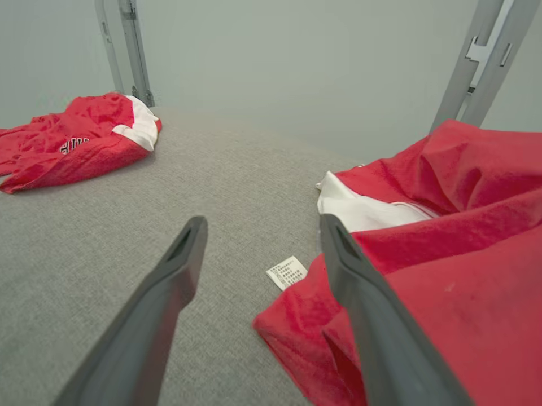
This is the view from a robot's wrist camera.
Which is further off, point (234,363) or point (183,248)? Answer: Point (234,363) is further.
Which one is closer up, point (368,137) or point (340,389)? Answer: The nearer one is point (340,389).
point (323,83) vs point (489,299), which is further away Answer: Point (323,83) is deeper.
Checking: how far is point (481,193) from my camera right now? No need to be exact. Answer: 16 cm or so.
